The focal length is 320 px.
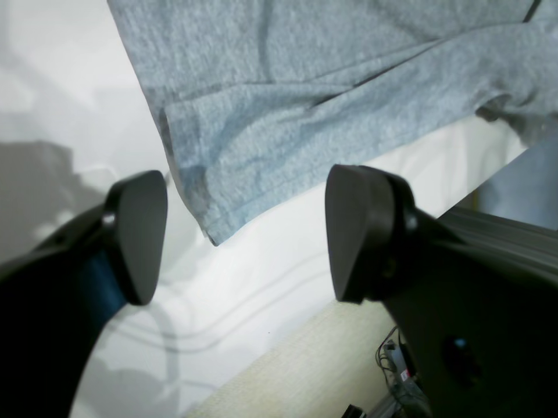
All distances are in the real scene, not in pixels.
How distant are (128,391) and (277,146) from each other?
241 millimetres

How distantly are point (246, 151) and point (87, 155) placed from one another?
0.110 metres

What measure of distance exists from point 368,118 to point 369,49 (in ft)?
0.187

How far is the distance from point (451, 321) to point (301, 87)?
22.0 cm

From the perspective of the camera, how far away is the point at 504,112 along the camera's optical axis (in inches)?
15.87

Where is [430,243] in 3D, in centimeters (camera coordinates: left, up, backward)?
(-3.3, -0.8, -7.3)

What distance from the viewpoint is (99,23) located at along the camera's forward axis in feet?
0.585

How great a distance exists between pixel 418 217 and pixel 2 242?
0.773ft

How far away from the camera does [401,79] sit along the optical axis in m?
0.299

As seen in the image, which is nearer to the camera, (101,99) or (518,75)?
(101,99)

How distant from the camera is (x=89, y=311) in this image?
71mm

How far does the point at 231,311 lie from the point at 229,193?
10.8 cm

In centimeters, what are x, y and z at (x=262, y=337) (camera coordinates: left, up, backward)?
(1.7, -12.4, -30.1)

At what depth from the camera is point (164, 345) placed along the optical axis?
0.847 feet

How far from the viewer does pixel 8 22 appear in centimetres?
16.0

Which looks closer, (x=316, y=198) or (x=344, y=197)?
(x=344, y=197)

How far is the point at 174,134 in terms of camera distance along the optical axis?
21.3 cm

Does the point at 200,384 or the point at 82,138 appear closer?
the point at 82,138

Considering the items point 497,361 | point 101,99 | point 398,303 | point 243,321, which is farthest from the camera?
point 243,321

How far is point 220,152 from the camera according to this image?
9.18 inches

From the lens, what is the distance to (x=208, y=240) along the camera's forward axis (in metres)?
0.249

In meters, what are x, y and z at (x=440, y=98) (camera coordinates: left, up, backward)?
(-0.162, 0.111, -0.332)

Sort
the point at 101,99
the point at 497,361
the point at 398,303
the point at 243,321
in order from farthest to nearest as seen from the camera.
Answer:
the point at 243,321
the point at 101,99
the point at 398,303
the point at 497,361
